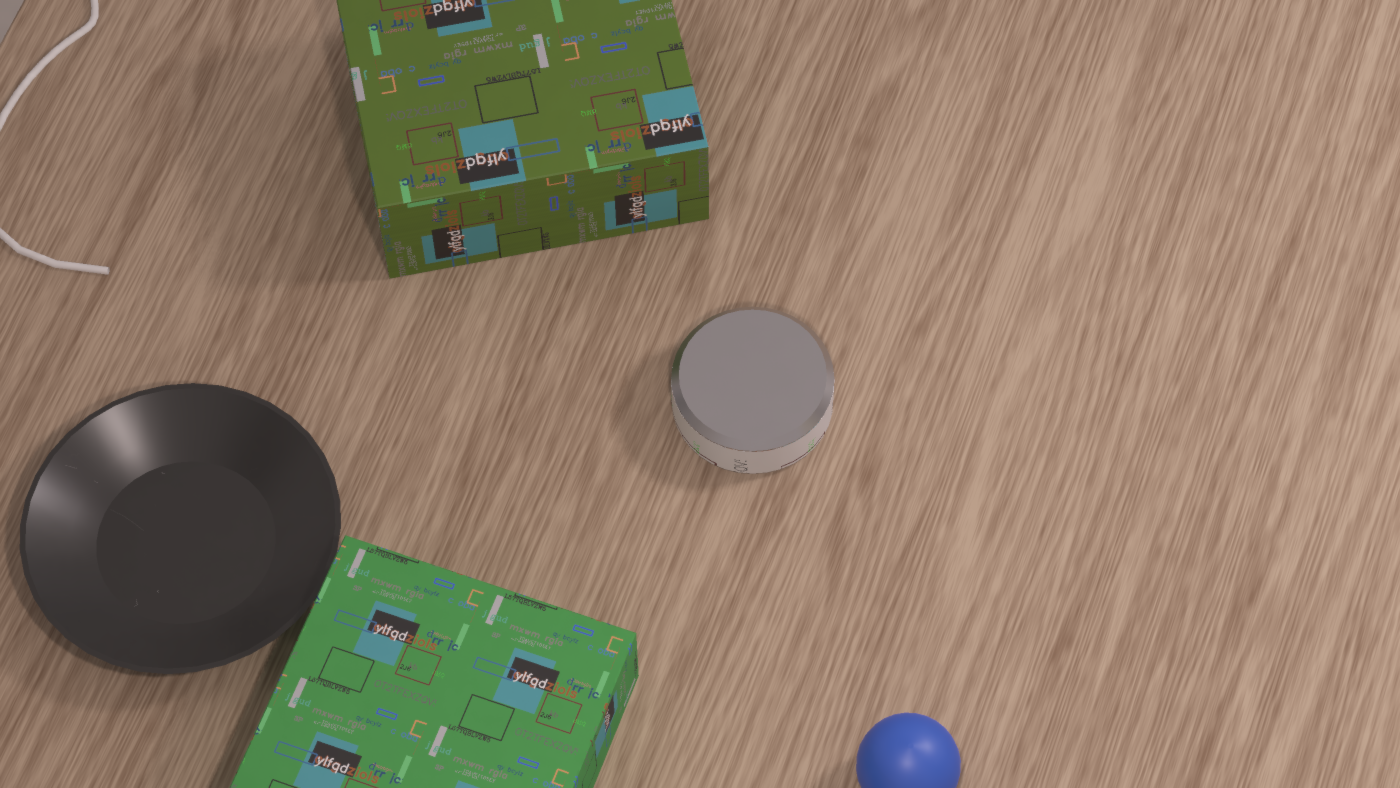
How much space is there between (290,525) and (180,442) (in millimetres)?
77

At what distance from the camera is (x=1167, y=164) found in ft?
6.135

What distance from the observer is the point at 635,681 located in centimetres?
172.7

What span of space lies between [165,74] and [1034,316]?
0.502 metres

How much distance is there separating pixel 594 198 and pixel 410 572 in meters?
0.240

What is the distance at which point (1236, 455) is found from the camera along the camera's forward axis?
1.787 metres

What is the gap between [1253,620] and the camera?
1.744m

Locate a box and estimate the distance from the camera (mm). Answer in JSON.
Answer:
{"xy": [522, 124], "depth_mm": 1795}

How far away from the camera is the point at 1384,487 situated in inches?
70.01

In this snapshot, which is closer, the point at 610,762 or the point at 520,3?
the point at 610,762

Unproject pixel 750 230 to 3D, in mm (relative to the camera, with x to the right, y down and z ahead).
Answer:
(27, -89, 1853)

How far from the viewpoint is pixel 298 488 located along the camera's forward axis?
5.799ft

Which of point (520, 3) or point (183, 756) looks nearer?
point (183, 756)

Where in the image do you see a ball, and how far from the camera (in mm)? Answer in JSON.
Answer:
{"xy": [908, 754], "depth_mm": 1656}

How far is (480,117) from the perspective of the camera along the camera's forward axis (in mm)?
1797

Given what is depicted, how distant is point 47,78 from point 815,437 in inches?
19.08

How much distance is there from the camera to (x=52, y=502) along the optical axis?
1760 millimetres

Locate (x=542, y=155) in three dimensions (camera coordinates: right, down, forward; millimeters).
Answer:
(-83, -125, 1786)
